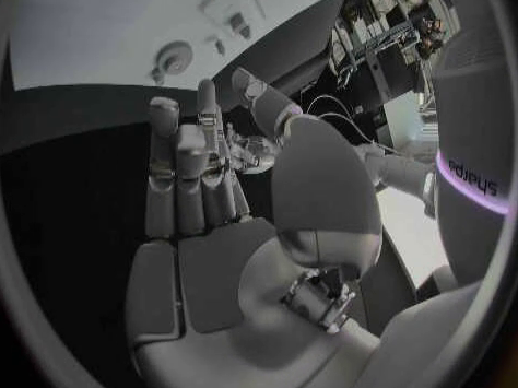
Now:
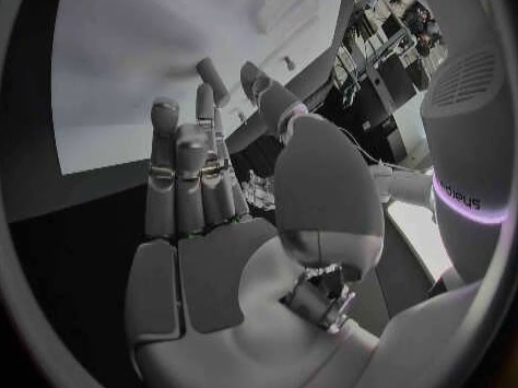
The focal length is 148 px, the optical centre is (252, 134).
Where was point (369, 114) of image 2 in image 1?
[363, 99]
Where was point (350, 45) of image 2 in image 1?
[350, 22]
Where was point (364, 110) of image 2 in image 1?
[358, 95]
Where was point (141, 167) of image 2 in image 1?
[101, 97]
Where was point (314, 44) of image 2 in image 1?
out of view
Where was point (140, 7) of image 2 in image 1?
out of view
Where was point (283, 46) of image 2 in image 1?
out of view
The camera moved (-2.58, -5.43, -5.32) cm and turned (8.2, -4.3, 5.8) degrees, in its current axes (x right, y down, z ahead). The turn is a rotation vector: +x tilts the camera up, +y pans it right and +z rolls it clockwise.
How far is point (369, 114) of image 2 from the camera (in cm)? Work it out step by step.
Same point in image 1: (363, 99)
Lens distortion: too large to triangulate
Depth ≈ 101.2 cm
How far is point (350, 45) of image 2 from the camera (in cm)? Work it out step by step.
Same point in image 1: (350, 22)
Lens distortion: too large to triangulate
Depth ≈ 104.9 cm
